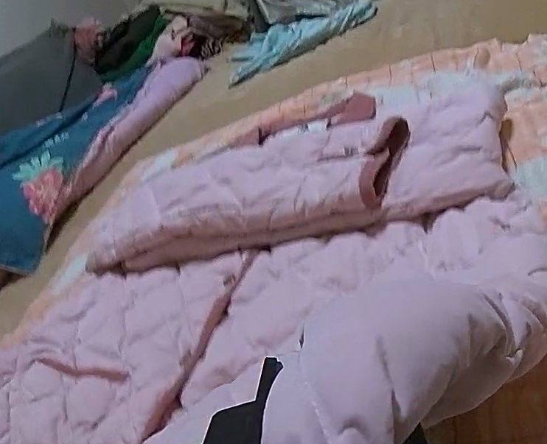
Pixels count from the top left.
Q: i need the depth for the spot at pixel (185, 44)
A: The depth is 85.8 inches.
Q: depth from camera for the spot at pixel (366, 426)
A: It's about 2.9 inches away.
Q: Camera-wise, the spot at pixel (315, 238) or the spot at pixel (215, 146), which is closer?
A: The spot at pixel (315, 238), it seems.
Q: Depth check: is the spot at pixel (291, 279) in front of the spot at pixel (211, 25) from the camera's point of view?
A: Yes
Q: Compute the depth of the spot at pixel (492, 107) in camera coordinates.
A: It's 16.4 inches away.
